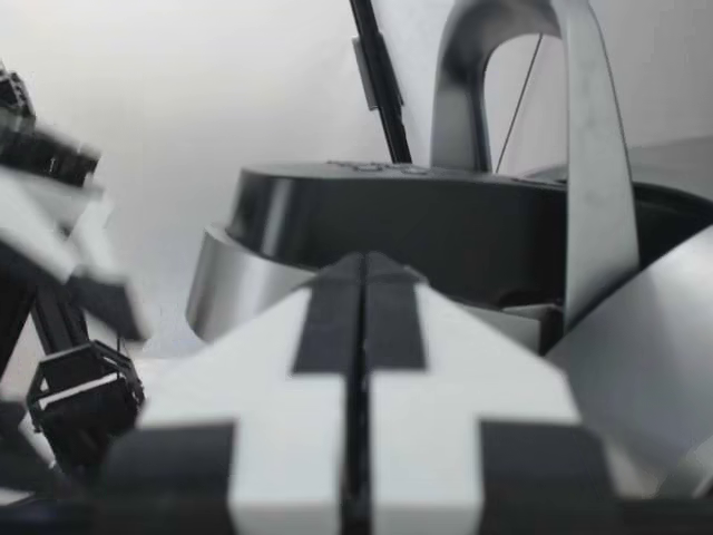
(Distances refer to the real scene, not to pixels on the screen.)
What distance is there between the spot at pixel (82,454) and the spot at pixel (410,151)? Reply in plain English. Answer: roughly 47.7 cm
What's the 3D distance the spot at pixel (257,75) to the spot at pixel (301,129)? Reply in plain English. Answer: Around 8.2 cm, point to point.
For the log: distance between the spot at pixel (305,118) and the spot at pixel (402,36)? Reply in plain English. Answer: It comes to 16.5 cm.
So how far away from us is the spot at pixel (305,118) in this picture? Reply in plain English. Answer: About 86.2 cm.
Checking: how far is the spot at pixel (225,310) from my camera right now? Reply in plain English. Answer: That's 18.0 cm.
